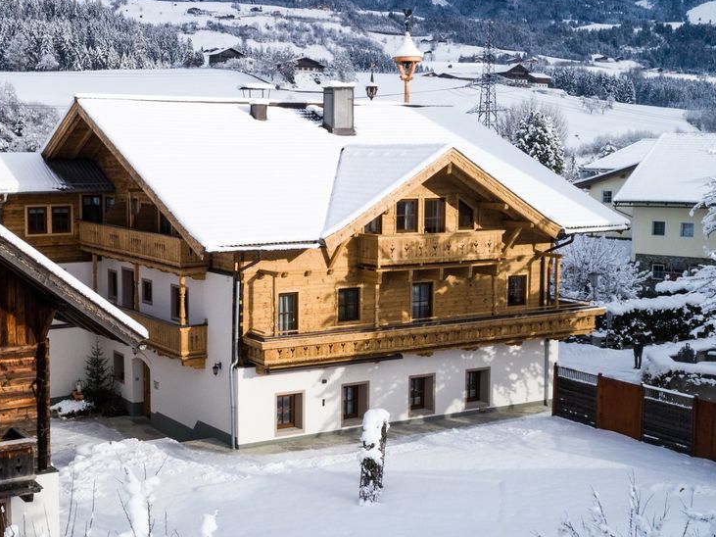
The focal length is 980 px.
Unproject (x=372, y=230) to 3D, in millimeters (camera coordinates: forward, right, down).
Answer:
(27244, 364, -1037)

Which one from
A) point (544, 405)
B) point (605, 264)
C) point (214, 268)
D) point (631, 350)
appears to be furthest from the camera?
point (605, 264)

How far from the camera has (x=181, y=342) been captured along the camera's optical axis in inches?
1012

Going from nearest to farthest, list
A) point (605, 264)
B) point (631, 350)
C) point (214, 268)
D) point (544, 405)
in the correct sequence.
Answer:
point (214, 268) < point (544, 405) < point (631, 350) < point (605, 264)

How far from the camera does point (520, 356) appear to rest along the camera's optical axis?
101 feet

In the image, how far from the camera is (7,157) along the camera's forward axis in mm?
30798

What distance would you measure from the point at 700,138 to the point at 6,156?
40609 millimetres

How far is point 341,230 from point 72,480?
925 cm

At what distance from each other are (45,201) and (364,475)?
1490 cm

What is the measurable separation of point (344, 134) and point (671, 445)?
13.7 metres

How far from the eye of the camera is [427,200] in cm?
2813

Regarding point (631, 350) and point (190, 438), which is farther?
point (631, 350)

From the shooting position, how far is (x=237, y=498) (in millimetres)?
21606

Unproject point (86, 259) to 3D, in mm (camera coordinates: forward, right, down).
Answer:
(31034, -8780, -303)

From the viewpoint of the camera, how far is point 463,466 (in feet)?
79.9

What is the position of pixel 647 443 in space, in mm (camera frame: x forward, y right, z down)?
(26974, 7522, 4592)

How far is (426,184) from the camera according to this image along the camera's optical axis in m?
27.9

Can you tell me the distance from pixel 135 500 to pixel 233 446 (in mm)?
18415

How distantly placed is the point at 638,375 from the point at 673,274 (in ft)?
66.0

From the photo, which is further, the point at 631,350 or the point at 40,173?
the point at 631,350

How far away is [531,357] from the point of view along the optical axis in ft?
101

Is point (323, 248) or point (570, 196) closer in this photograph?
point (323, 248)

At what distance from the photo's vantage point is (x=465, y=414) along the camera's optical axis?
29.6 metres
